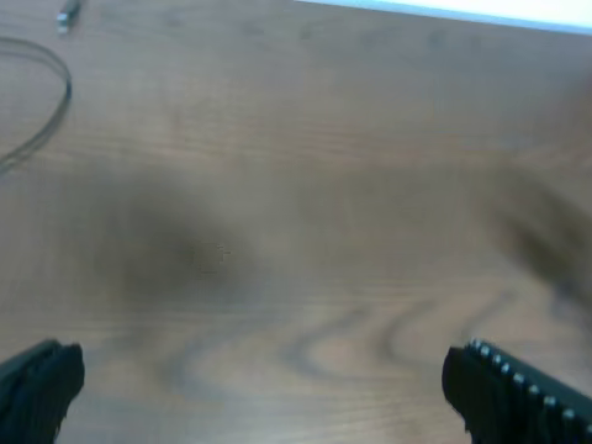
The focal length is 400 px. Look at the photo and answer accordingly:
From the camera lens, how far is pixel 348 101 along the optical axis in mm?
568

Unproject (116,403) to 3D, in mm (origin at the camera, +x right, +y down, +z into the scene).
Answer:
(-148, 150, 318)

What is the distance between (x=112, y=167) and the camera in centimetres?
41.6

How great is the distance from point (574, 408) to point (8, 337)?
38.3 cm

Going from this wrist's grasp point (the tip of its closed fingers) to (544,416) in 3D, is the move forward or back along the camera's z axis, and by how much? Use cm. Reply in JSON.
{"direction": "back", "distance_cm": 2.2}

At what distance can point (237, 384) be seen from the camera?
0.353 m

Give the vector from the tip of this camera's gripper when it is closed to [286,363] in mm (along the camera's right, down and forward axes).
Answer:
(-1, 98, 280)

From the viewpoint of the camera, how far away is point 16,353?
312 millimetres

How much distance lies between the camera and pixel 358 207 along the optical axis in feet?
1.589

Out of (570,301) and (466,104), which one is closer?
(570,301)

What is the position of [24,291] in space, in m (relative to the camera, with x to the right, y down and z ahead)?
(-0.240, 0.062, 0.335)

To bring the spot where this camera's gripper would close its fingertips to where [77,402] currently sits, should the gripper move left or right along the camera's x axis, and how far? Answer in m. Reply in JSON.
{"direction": "left", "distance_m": 0.169}

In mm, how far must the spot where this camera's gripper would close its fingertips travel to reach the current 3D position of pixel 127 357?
290

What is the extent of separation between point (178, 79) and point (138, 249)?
9.43 inches

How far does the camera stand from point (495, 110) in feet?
2.147

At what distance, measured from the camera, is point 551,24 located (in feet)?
2.770

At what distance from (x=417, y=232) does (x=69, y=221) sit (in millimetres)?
385

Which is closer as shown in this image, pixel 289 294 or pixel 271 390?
pixel 271 390

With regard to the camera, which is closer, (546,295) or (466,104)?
(546,295)

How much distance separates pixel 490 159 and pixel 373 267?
0.278 m

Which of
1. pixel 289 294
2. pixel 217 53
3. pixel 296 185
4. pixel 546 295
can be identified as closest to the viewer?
pixel 289 294

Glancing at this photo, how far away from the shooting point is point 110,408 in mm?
314

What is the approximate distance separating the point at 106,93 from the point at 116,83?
2.0 centimetres

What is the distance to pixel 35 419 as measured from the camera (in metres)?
0.080

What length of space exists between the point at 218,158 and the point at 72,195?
0.161 m

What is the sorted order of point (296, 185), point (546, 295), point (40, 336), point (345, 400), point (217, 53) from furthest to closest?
point (217, 53) → point (546, 295) → point (296, 185) → point (345, 400) → point (40, 336)

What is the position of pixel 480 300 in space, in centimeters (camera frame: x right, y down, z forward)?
(21.0, 9.0, 47.3)
